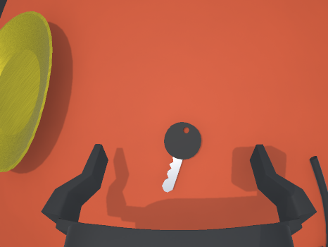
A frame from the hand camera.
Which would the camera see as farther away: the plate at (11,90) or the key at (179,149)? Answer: The plate, I'd say.
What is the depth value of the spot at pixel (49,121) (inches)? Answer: The camera is 5.9 in from the spot at pixel (49,121).
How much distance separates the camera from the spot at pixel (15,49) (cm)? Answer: Depth: 16.2 cm.
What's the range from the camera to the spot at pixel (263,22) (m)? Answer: 0.120 m, roughly.
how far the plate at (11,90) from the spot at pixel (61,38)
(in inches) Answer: I get 3.2 in.
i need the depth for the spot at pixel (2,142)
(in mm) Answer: Roughly 154 mm.
